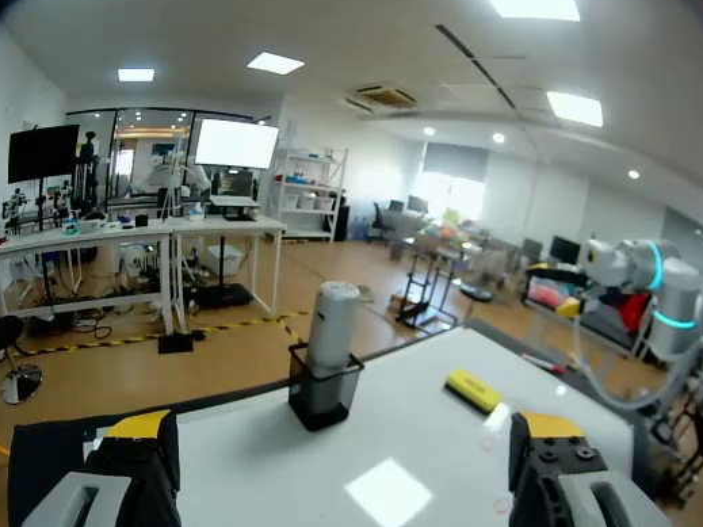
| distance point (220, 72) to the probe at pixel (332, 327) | 4.5 m |
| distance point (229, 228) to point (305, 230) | 3.6 m |
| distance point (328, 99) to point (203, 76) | 2.1 m |
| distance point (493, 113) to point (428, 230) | 2.5 m |
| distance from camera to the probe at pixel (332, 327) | 0.3 m |
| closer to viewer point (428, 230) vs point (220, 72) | point (428, 230) |
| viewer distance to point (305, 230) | 5.2 m |
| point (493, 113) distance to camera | 3.3 m |
